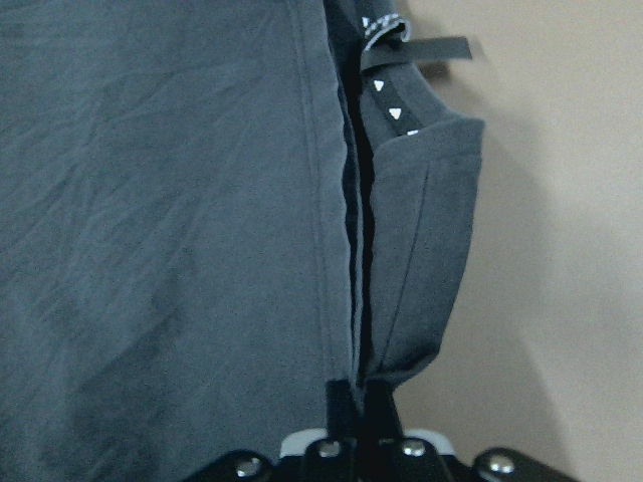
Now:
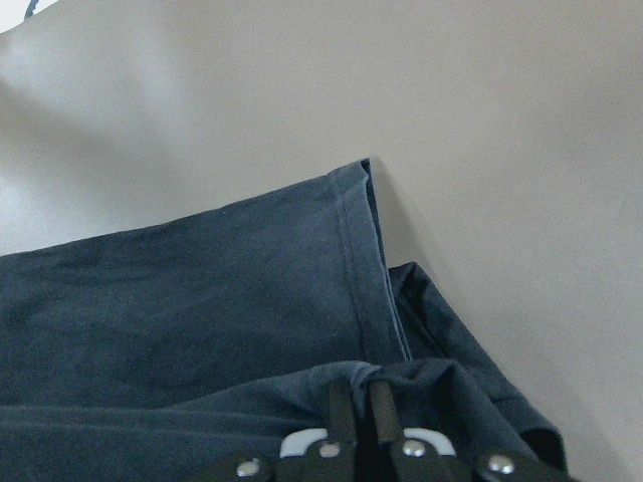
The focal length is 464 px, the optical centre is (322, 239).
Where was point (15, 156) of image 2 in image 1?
out of view
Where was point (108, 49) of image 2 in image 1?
out of view
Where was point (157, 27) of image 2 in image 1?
out of view
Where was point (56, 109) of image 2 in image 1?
out of view
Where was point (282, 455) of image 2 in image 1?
on the gripper
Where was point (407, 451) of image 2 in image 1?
on the gripper
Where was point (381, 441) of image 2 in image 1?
on the gripper
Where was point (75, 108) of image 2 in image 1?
out of view
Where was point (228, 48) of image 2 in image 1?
out of view
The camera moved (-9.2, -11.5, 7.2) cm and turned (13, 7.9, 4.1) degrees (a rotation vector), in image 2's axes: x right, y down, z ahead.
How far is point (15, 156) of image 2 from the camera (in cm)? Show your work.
Same point in image 1: out of view, so can't triangulate
Depth by eye ≈ 41.0 cm
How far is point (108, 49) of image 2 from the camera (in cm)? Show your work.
Same point in image 1: out of view, so can't triangulate
Depth by eye ≈ 44.8 cm
